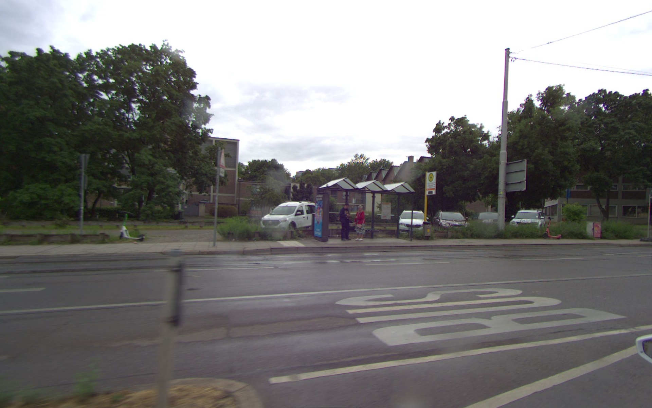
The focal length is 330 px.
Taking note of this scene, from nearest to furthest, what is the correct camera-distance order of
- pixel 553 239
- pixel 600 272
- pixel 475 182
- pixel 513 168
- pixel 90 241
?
pixel 600 272 → pixel 90 241 → pixel 553 239 → pixel 513 168 → pixel 475 182

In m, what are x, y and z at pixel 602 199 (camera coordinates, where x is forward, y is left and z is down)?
(48.97, -40.09, -1.04)

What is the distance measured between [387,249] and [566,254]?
264 inches

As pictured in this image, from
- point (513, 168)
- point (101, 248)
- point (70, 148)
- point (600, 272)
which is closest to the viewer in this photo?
point (600, 272)

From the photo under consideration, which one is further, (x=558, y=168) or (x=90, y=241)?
(x=558, y=168)

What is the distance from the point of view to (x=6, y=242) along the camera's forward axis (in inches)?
472

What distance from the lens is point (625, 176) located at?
3866cm

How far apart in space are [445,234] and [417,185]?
77.0 ft

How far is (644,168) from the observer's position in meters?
37.8

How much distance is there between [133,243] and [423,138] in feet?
113

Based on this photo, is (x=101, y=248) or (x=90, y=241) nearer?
(x=101, y=248)

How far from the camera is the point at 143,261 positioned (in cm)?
968

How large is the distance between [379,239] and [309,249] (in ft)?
12.9

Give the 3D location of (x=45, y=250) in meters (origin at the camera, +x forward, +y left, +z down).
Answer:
(10.70, 9.06, 1.35)

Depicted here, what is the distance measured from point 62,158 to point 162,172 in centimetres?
749

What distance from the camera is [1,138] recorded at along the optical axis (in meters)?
27.2

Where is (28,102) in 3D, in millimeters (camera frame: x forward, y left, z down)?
(26521, 23787, -7913)

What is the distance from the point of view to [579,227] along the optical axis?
2072cm

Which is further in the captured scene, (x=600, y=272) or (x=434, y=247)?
(x=434, y=247)

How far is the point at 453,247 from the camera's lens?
48.5 ft

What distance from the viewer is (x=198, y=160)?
36.5m

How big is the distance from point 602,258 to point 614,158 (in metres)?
38.7

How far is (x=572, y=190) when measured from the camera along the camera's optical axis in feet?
166
